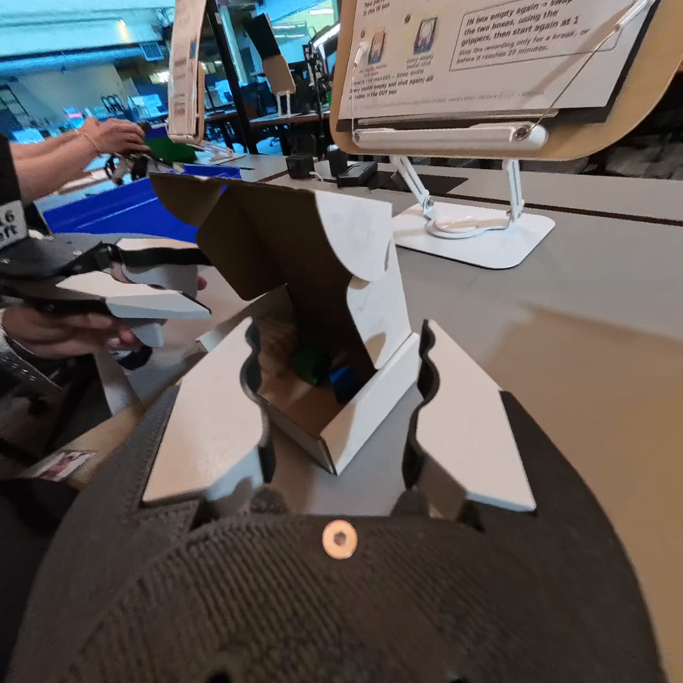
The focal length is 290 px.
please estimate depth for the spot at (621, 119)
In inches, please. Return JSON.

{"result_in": 8.6}

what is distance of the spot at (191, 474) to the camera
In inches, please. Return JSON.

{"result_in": 2.5}

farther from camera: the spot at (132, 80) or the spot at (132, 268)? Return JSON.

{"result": "spot at (132, 80)"}

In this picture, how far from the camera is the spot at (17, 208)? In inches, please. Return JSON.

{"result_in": 8.4}

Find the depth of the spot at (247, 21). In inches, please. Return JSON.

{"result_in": 81.5}

